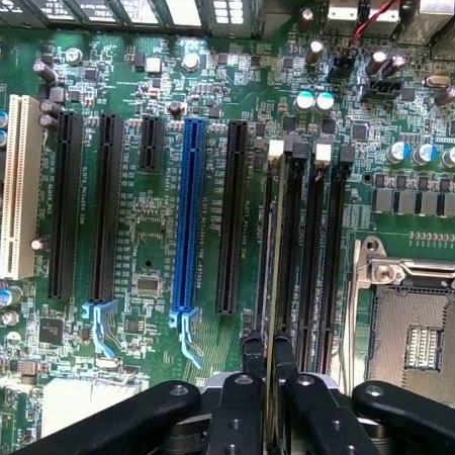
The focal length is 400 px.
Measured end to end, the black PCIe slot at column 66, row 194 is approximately 9.0cm.
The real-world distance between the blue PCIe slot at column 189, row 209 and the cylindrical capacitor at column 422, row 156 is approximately 11.1cm.
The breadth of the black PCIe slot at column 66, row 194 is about 1.1cm.
